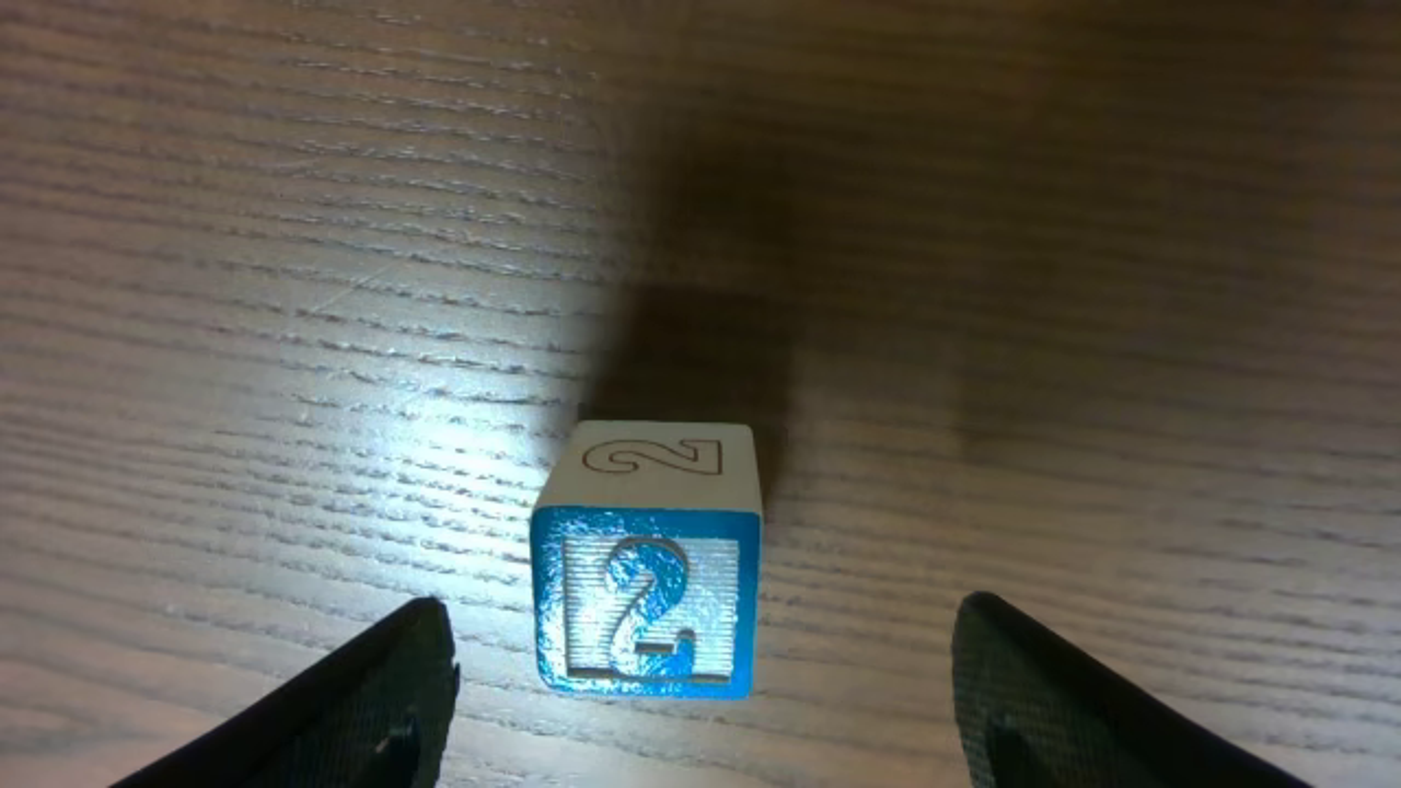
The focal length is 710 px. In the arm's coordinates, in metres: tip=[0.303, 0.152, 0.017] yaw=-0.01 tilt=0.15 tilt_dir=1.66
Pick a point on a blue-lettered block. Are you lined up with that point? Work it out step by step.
Blue-lettered block: pixel (649, 511)
Where the gripper would land: (692, 651)
Offset right in the image ≈ -0.005 m
Offset up in the image ≈ 0.021 m
Image right, in the arm's axes = (cos(yaw), sin(yaw)) = (cos(-0.01), sin(-0.01)) = (1.000, -0.010)
Image up, in the arm's axes = (-sin(yaw), cos(yaw)) = (0.010, 1.000)
Move = offset right × image right + offset up × image up = -0.005 × (1.000, -0.010) + 0.021 × (0.010, 1.000) = (-0.005, 0.021) m
New position = tip + move = (0.303, 0.152) + (-0.005, 0.021) = (0.298, 0.173) m
Distance to move = √((-0.005)² + 0.021²) = 0.022 m
Lined up (within 0.02 m)? 0.022 ≥ 0.02, so no
